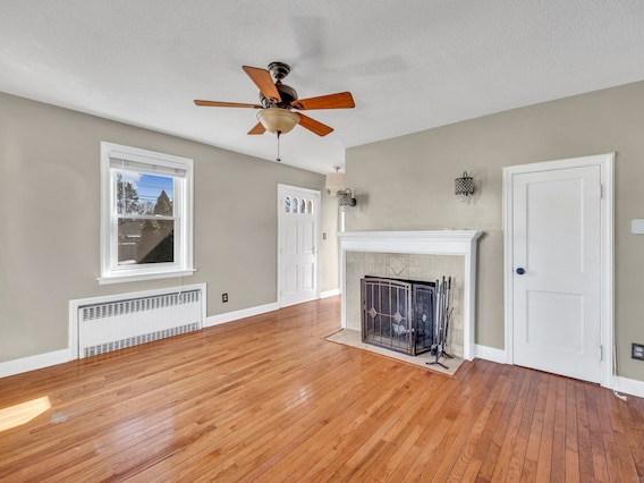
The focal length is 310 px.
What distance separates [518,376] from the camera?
2723mm

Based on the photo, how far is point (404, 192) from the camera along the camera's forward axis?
374 cm

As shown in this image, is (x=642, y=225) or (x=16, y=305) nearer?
(x=642, y=225)

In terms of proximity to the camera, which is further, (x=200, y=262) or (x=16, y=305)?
(x=200, y=262)

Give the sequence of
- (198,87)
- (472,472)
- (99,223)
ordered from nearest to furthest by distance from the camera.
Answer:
(472,472), (198,87), (99,223)

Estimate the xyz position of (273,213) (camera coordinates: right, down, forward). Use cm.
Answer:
(-80, -47, 515)

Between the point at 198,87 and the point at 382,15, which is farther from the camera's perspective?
the point at 198,87

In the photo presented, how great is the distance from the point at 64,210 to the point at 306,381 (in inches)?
115

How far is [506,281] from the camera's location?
9.79 feet

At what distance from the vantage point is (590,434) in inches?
75.9

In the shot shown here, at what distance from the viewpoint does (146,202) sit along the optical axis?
12.4ft

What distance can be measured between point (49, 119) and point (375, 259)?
3.68 m

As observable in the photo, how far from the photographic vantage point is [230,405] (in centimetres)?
232

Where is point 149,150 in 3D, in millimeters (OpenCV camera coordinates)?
(-2064, -1094, 3708)

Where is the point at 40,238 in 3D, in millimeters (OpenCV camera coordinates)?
(-2680, -28, 2977)

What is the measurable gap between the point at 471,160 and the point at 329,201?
3.34m

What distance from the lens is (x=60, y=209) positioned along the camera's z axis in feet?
10.1

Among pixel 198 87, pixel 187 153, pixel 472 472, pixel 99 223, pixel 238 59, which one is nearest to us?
pixel 472 472

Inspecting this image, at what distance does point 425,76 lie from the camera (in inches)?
95.1

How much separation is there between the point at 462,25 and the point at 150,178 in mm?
3598

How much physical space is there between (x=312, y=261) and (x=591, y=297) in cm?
412

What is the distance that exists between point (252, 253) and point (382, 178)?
231 centimetres

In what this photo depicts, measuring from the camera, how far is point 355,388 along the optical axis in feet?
8.36
